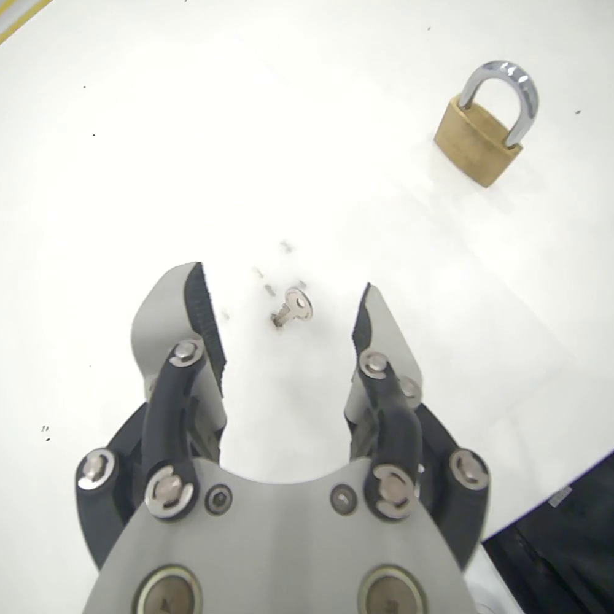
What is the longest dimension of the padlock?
58 mm.
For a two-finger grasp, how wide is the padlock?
38 mm.
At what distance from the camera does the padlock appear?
152 mm.
